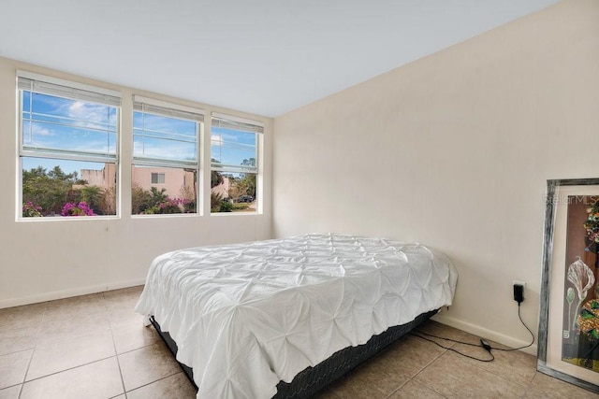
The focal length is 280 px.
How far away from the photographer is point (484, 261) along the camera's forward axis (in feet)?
7.46

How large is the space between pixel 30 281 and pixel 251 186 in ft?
9.52

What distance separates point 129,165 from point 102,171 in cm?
30

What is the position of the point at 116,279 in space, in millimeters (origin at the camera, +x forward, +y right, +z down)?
(3391, -2235, 983)

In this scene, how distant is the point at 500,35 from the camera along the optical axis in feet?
7.25

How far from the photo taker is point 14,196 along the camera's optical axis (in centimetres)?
284

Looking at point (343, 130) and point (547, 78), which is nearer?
point (547, 78)

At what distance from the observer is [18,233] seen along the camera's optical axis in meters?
2.86

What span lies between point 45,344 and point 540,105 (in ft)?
13.4

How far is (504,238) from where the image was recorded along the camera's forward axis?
2168mm

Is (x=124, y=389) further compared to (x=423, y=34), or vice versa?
(x=423, y=34)

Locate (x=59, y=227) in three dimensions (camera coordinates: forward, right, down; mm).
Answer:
(3061, -2647, 310)

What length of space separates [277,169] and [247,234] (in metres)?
1.18

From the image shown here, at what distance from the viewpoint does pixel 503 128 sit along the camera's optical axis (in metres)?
2.19

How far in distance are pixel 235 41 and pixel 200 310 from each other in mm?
2206

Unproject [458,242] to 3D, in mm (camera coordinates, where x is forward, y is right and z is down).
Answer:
(2428, 1387, 377)

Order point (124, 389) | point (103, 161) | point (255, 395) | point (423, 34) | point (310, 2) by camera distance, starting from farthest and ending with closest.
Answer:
point (103, 161) → point (423, 34) → point (310, 2) → point (124, 389) → point (255, 395)

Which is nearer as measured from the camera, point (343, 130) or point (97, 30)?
point (97, 30)

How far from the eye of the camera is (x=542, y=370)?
1.81 m

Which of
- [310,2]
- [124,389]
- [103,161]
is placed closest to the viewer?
[124,389]

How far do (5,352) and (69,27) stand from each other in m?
2.51

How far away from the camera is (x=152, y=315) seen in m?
2.24

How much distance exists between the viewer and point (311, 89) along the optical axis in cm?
350
